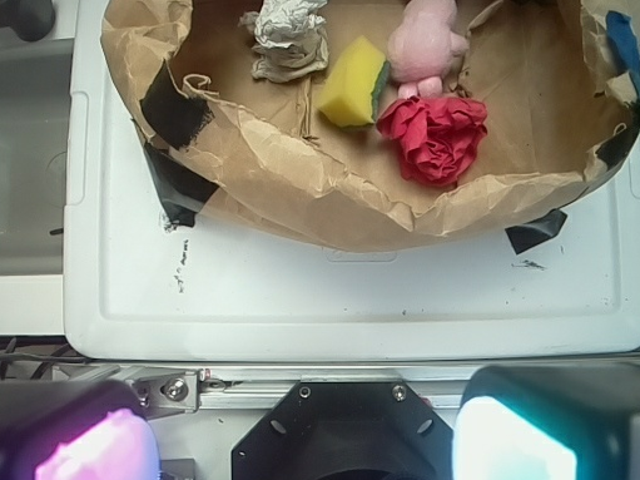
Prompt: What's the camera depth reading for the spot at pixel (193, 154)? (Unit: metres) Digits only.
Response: 0.175

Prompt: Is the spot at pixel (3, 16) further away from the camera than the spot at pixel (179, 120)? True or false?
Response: true

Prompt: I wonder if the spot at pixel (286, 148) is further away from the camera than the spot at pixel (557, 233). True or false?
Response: false

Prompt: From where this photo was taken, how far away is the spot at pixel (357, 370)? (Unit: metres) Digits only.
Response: 0.267

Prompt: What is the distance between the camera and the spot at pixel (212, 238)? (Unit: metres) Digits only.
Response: 0.275

